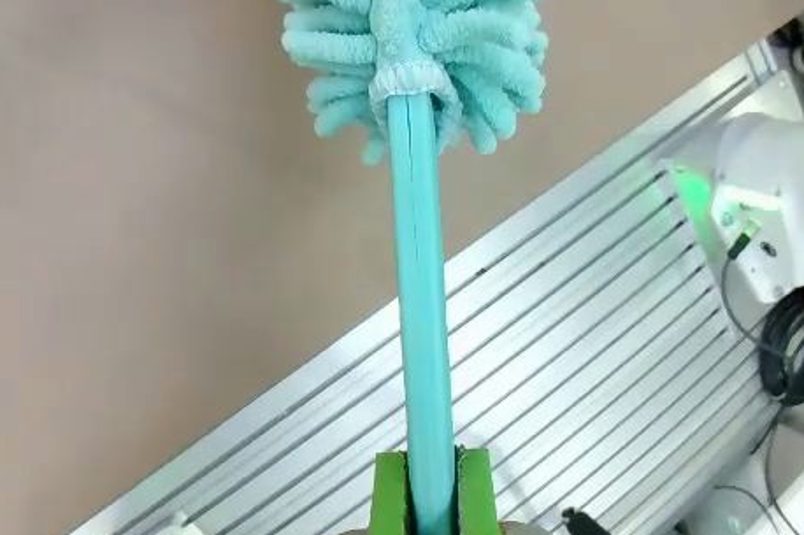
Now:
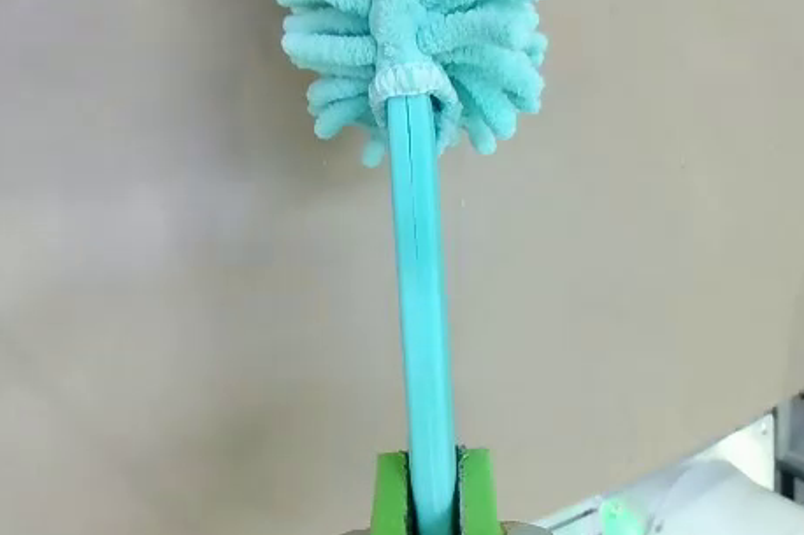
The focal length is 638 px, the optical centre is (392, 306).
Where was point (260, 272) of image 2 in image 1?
hidden
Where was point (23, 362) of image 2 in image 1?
[206, 124]
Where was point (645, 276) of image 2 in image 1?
out of view
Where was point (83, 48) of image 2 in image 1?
out of view
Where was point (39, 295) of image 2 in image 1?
[204, 74]
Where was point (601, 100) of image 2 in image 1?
out of view
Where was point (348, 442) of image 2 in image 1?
hidden
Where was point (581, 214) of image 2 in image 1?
out of view
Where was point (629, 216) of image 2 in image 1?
out of view
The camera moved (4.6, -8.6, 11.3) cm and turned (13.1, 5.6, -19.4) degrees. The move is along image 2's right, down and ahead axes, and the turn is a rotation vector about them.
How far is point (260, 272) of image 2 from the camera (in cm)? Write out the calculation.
Match in image 1: hidden, so can't triangulate
Depth by eye: about 27.8 cm
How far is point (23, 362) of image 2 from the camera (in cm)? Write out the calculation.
Match in image 1: (206, 124)
Lens distortion: too large to triangulate
Depth by eye: about 24.6 cm
